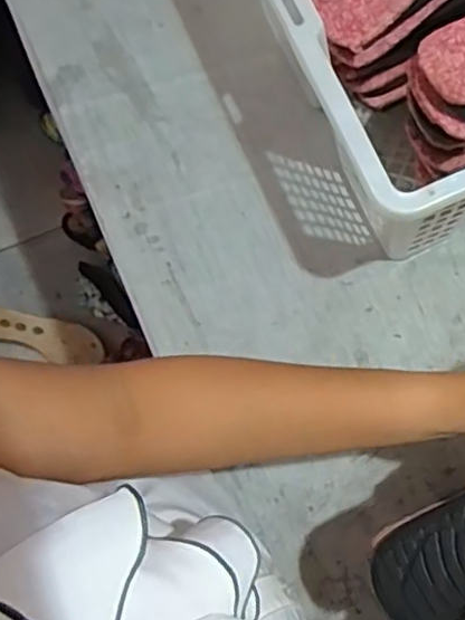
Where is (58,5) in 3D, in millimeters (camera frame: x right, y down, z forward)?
(-149, -272, 706)

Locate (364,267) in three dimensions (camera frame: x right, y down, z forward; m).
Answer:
(0.114, -0.035, 0.581)

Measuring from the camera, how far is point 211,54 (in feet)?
2.21

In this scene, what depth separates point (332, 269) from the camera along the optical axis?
1.925 feet

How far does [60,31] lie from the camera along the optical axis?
0.69 metres

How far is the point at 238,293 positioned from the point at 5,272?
109.0 centimetres

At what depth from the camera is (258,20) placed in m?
0.67

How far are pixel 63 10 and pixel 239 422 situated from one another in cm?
48.0

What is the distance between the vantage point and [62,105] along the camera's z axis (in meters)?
0.67

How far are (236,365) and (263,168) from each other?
0.28m

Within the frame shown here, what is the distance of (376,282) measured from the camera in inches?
22.70

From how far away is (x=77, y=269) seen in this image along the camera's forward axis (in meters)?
1.53

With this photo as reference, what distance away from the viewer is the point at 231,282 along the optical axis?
0.59 m

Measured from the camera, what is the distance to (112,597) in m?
0.24

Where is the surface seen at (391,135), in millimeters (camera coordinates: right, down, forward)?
(143, -152, 615)
